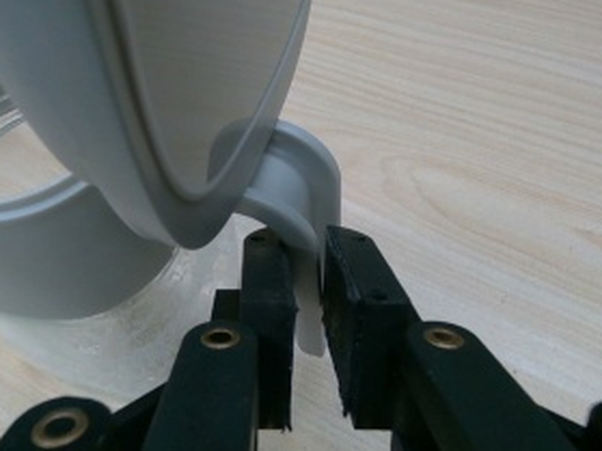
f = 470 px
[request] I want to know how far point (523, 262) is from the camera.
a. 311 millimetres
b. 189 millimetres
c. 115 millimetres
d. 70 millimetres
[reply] b
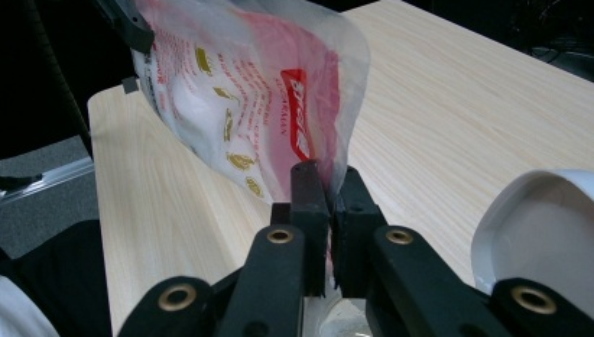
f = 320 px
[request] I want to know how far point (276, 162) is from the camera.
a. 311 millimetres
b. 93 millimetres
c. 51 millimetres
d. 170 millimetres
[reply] d
